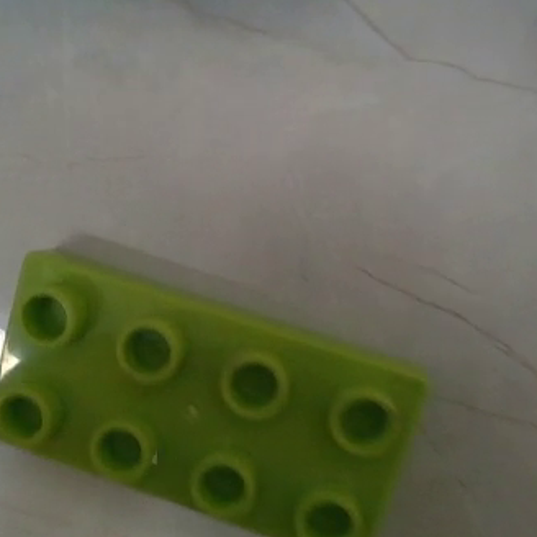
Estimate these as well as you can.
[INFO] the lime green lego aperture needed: 31 mm.
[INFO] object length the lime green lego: 63 mm.
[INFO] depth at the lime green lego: 96 mm.
